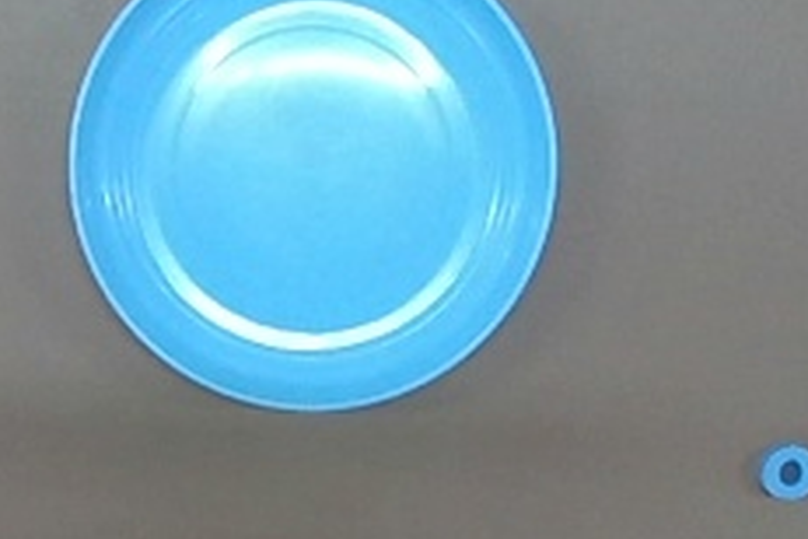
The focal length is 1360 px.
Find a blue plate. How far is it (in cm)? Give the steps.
Pixel: (309, 120)
Edges: (71, 164), (554, 164)
Size in pixels = 554 - 71 = 483 px
Actual size ~ 19.7 cm
Distance from the camera = focal length * actual size / size in pixels = 1360 * 19.7 / 483 = 55.5 cm
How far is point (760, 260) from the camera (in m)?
0.581
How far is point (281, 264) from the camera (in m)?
0.575
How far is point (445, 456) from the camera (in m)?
0.596
